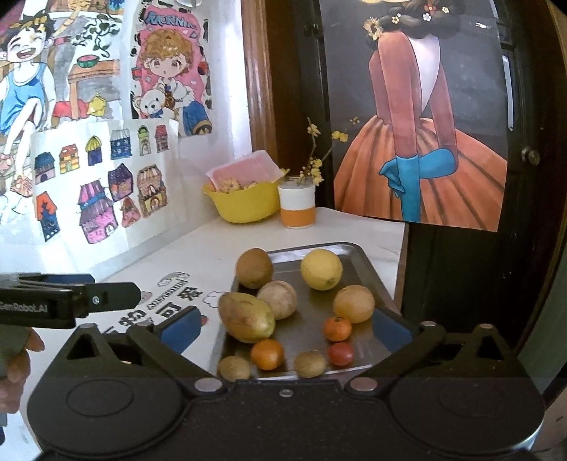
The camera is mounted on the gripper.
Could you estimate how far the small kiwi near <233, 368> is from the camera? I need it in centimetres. Looks like 22.8cm.
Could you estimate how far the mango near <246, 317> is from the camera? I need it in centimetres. Looks like 26.5cm.
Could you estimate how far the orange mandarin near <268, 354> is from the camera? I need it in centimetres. Looks like 24.1cm.
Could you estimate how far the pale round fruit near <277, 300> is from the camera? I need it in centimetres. Looks like 30.7cm.
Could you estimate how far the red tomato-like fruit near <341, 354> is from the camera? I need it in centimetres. Looks like 23.4cm.
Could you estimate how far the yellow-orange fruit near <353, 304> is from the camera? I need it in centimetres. Looks like 28.2cm.
